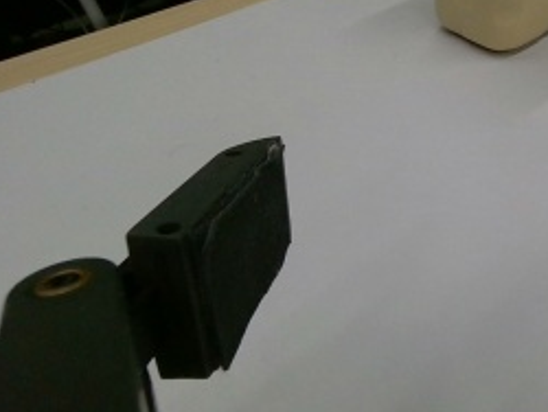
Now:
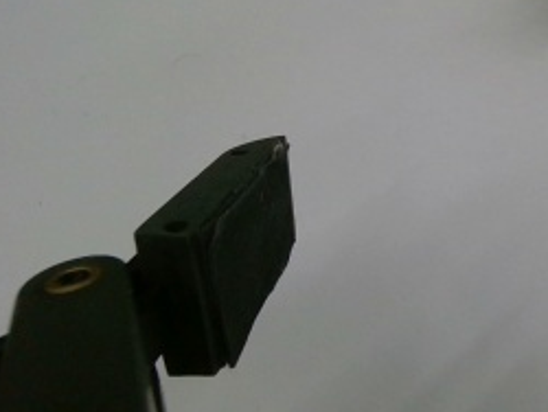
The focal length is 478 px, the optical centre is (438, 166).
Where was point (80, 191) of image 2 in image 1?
hidden
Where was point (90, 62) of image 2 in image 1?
[92, 157]
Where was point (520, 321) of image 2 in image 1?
[508, 393]
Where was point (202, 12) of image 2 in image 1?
[199, 103]
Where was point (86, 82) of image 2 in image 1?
[86, 176]
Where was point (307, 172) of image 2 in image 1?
[293, 250]
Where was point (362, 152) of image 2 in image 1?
[347, 227]
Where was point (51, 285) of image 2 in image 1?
on the gripper
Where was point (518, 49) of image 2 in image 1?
[499, 117]
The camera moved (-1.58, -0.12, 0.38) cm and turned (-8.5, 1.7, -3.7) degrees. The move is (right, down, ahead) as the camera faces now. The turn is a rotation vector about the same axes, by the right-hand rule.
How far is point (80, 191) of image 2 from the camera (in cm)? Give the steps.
Match in image 1: hidden, so can't triangulate
Depth by eye: about 21.4 cm
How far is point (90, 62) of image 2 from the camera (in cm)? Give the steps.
Match in image 1: (92, 157)
Lens distortion: small
Without the rotation = (92, 157) rotated by (8.5, -1.7, 3.7) degrees = (67, 60)
Parallax in x = 67 - 90 = -23 px
Pixels from centre = 67 - 438 = -371 px
Depth = (focal length * move right - pixels from centre * move ahead) / parallax = (478 * (-1.58) - (-371) * 0.38) / (-23) = (-755.24 - (-140.98)) / (-23) = -614.26 / (-23) = 26.7 cm
